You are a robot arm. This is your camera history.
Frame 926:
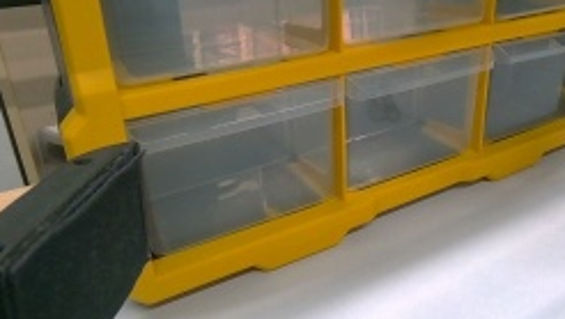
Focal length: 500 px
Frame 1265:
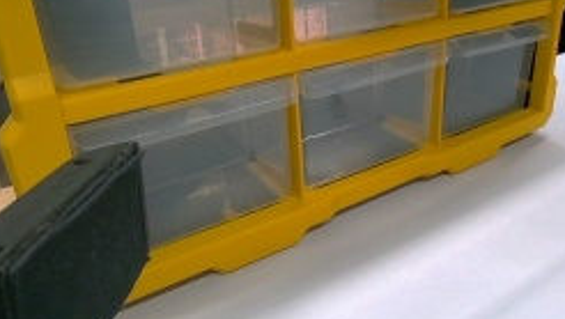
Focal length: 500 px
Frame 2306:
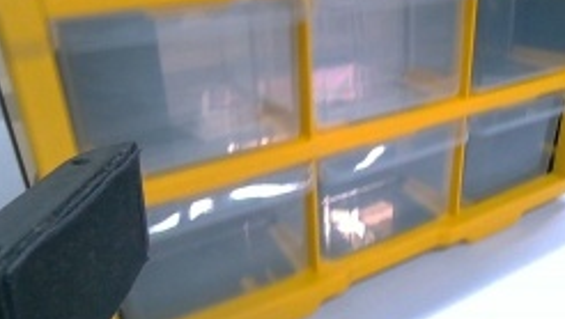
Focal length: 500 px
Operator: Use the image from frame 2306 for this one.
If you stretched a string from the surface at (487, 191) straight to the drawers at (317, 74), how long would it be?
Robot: approximately 7.8 inches
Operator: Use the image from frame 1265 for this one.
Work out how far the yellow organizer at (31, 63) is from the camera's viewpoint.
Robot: approximately 8.0 inches
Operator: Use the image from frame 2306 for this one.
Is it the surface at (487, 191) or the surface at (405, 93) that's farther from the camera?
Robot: the surface at (487, 191)
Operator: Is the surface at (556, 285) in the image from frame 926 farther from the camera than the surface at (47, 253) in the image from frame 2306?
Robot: yes
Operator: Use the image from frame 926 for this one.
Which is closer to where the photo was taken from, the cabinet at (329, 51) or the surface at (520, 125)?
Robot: the cabinet at (329, 51)
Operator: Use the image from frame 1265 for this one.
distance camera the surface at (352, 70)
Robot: approximately 11.5 inches
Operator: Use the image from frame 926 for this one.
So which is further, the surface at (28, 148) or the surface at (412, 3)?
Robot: the surface at (28, 148)
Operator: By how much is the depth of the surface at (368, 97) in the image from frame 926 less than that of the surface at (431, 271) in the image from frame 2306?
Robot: 2.9 inches
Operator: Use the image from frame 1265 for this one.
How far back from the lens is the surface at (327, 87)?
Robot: approximately 11.1 inches
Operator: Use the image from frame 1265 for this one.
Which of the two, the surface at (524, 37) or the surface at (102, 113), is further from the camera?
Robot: the surface at (524, 37)
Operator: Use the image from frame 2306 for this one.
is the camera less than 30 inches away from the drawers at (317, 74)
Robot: yes
